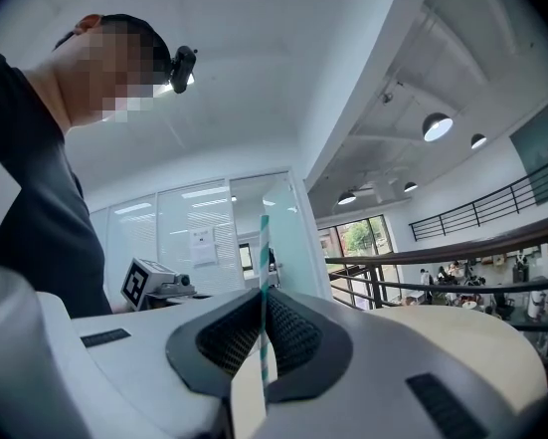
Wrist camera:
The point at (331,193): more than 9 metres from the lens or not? No
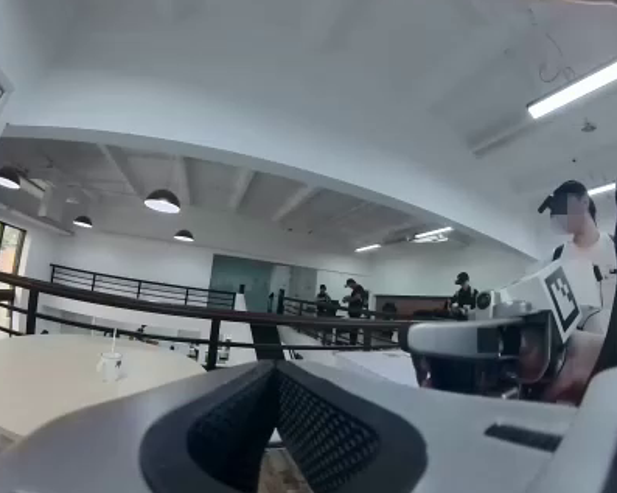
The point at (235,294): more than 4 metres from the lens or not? Yes
